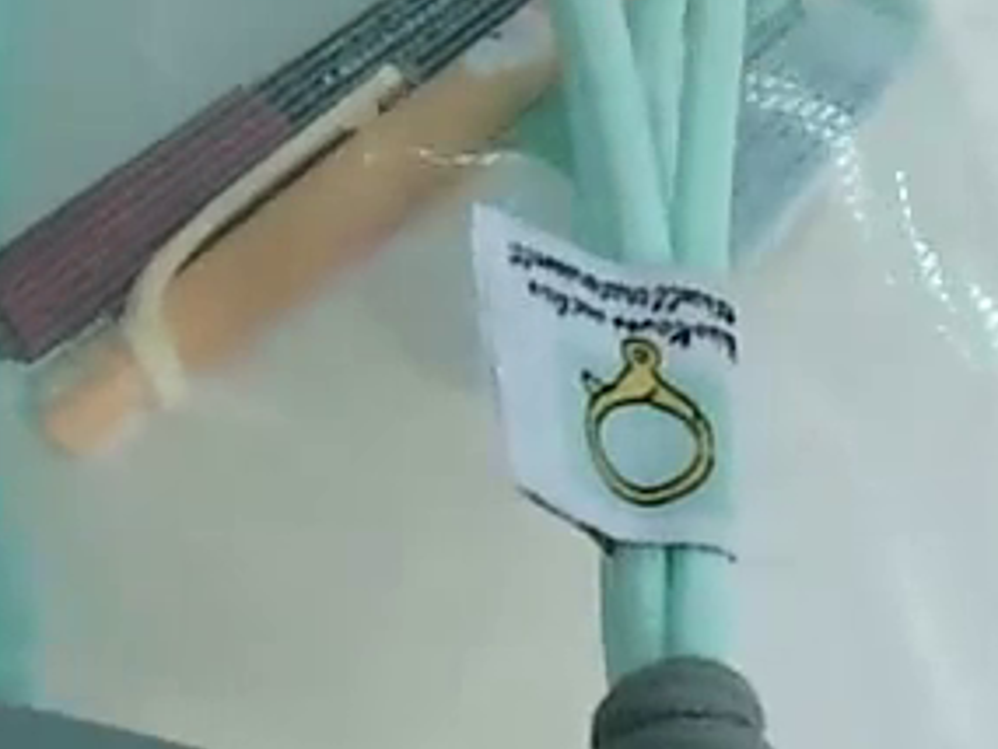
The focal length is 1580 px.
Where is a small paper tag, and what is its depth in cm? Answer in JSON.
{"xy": [614, 358], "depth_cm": 15.5}
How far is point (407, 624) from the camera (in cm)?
26.3
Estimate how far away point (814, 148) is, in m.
0.255
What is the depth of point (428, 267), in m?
0.254
